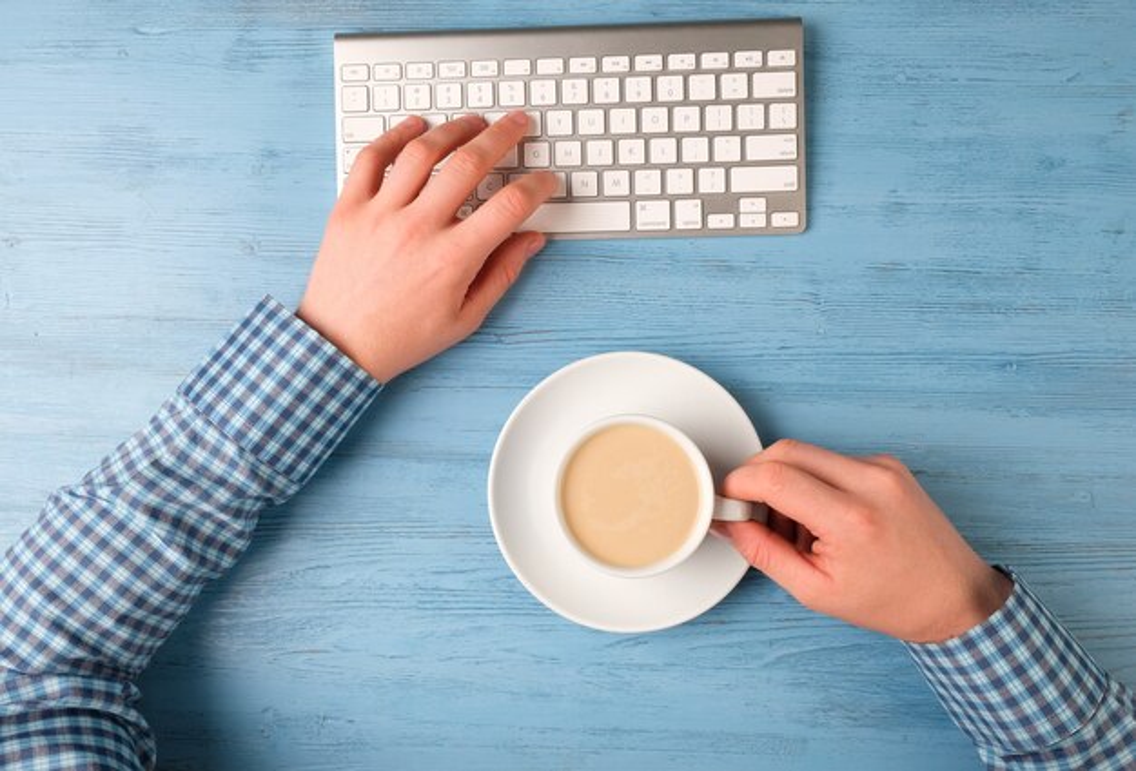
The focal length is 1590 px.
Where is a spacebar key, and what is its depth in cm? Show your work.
Position in the image: (581, 216)
Edges: (525, 220), (630, 214)
Span in the image = √((630 - 525)² + (220 - 214)²) = 105 px
True span ≈ 6.3 cm
Depth = focal length · true span / span in the image = 1590 · 6.3 / 105 = 95.4 cm
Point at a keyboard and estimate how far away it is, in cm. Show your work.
Position in the image: (607, 120)
Edges: (338, 80), (803, 146)
Span in the image = √((803 - 338)² + (146 - 80)²) = 470 px
True span ≈ 28.0 cm
Depth = focal length · true span / span in the image = 1590 · 28.0 / 470 = 94.7 cm
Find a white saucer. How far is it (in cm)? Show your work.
Position in the image: (554, 439)
Edges: (594, 624), (630, 352)
Span in the image = √((630 - 594)² + (624 - 352)²) = 274 px
True span ≈ 16.1 cm
Depth = focal length · true span / span in the image = 1590 · 16.1 / 274 = 93.4 cm
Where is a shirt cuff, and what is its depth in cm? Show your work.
Position in the image: (280, 390)
Edges: (209, 354), (349, 427)
Span in the image = √((349 - 209)² + (427 - 354)²) = 158 px
True span ≈ 9.1 cm
Depth = focal length · true span / span in the image = 1590 · 9.1 / 158 = 91.6 cm
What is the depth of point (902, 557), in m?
0.863
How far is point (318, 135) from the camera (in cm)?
97.4
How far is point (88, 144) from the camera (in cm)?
97.7
